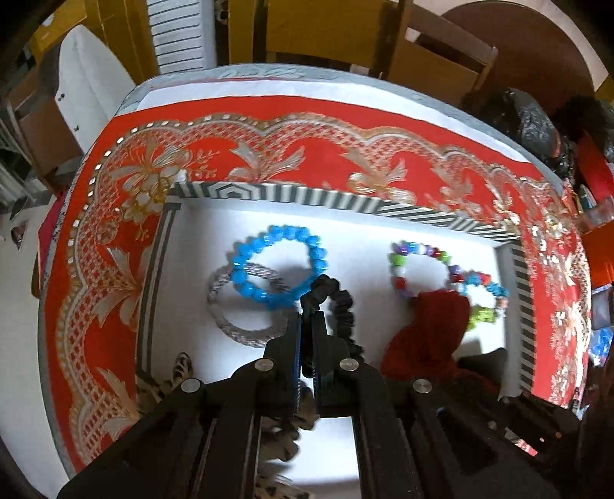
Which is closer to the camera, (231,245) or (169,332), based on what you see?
(169,332)

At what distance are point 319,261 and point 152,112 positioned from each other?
10.83 inches

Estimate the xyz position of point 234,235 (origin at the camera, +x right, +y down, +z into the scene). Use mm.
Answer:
(-53, -16, 165)

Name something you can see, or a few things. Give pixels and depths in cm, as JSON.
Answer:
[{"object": "tray", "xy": [307, 195], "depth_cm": 15.5}, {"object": "black scrunchie", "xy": [337, 303], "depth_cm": 15.7}]

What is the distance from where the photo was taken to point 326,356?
0.084m

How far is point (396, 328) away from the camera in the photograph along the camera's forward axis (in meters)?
0.163

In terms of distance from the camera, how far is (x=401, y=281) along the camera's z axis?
0.173 meters

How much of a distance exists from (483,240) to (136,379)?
1.017ft

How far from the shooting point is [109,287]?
5.53 inches

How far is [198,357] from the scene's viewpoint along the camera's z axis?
0.445 ft

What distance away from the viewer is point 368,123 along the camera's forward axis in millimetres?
238

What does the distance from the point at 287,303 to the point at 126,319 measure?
0.127 m

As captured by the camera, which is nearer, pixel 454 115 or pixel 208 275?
pixel 208 275

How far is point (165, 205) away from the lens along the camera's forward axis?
0.133m

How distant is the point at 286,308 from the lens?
0.153m

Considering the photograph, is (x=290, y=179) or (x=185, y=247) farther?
(x=290, y=179)

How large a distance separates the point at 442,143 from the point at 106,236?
40.1 centimetres

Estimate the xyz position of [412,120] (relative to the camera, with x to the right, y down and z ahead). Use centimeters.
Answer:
(14.3, -18.8, 26.0)
